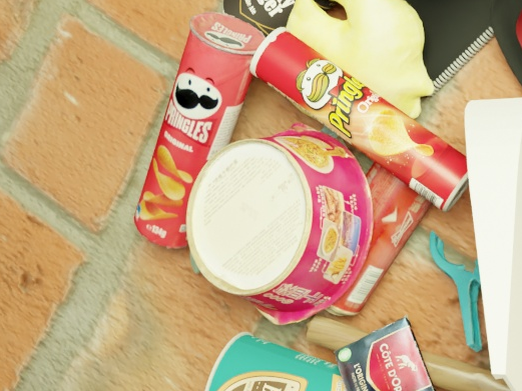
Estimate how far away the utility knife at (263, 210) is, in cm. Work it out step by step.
Edge pixels: (259, 138), (258, 289)
True size across the view ≈ 14.8 cm
Size in pixels = √((259 - 258)² + (289 - 138)²) = 151 px
Focal length ≈ 920 px
Depth = focal length · true size / size in pixels = 920 · 14.8 / 151 = 90.2 cm
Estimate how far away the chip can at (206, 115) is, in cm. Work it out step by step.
Edge pixels: (230, 15), (161, 245)
True size across the view ≈ 23.3 cm
Size in pixels = √((230 - 161)² + (245 - 15)²) = 240 px
Depth = focal length · true size / size in pixels = 920 · 23.3 / 240 = 89.3 cm
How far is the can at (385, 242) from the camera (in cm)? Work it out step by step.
Edge pixels: (409, 187), (327, 310)
True size across the view ≈ 13.8 cm
Size in pixels = √((409 - 327)² + (310 - 187)²) = 148 px
Depth = focal length · true size / size in pixels = 920 · 13.8 / 148 = 85.8 cm
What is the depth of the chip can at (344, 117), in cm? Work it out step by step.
Edge pixels: (258, 46), (462, 190)
True size across the view ≈ 21.9 cm
Size in pixels = √((462 - 258)² + (190 - 46)²) = 250 px
Depth = focal length · true size / size in pixels = 920 · 21.9 / 250 = 80.6 cm
